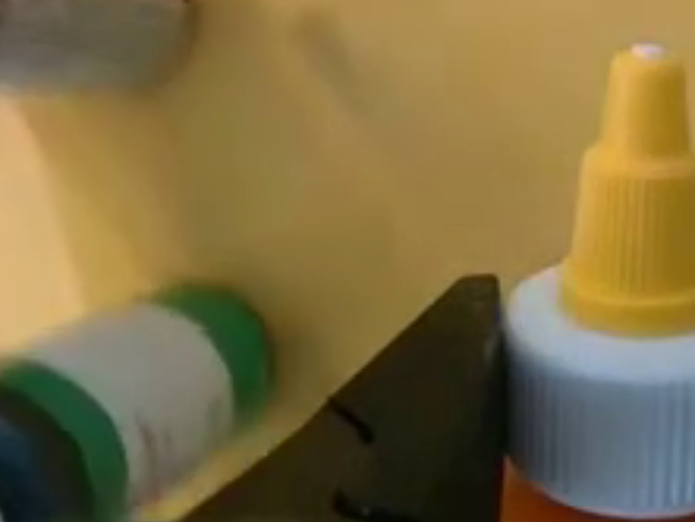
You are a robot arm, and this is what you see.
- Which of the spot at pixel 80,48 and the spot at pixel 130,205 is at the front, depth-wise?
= spot at pixel 80,48
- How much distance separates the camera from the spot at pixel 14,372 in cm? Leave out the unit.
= 16.5
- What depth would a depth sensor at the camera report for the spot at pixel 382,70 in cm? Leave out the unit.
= 20.2
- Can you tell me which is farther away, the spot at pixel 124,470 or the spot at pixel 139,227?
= spot at pixel 139,227
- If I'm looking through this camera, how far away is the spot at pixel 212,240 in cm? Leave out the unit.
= 21.8
